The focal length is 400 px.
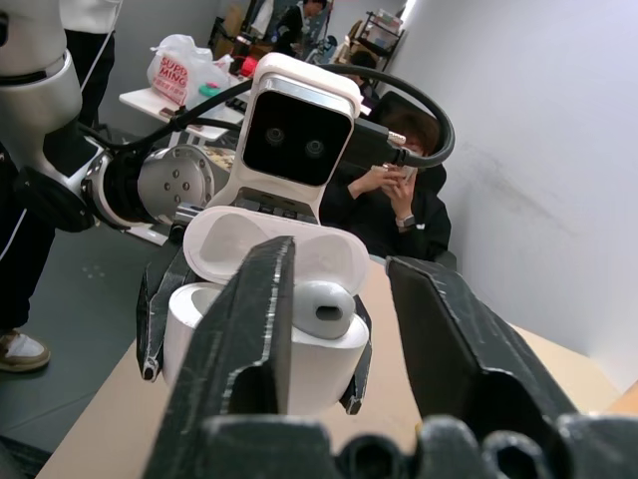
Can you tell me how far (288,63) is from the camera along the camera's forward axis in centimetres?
15.5

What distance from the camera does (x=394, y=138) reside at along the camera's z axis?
17.6 centimetres

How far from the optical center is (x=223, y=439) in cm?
4.6

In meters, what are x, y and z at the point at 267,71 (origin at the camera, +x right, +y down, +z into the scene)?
(-0.018, -0.065, 0.152)

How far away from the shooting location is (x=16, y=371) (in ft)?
3.19

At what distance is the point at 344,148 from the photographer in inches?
6.34

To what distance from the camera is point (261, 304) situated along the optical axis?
0.215 ft

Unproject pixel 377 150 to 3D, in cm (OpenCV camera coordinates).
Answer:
(2.8, -4.0, 17.7)

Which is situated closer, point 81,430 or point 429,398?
point 429,398

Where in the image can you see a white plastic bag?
(181, 69)

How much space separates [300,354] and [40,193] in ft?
0.93

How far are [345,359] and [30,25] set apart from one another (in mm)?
260

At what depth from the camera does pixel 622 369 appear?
2.305ft

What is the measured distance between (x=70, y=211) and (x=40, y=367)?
939 mm

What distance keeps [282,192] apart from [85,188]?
0.21 metres

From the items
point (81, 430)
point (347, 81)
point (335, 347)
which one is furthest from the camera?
point (81, 430)

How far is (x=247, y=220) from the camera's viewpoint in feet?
0.40

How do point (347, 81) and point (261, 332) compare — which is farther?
point (347, 81)
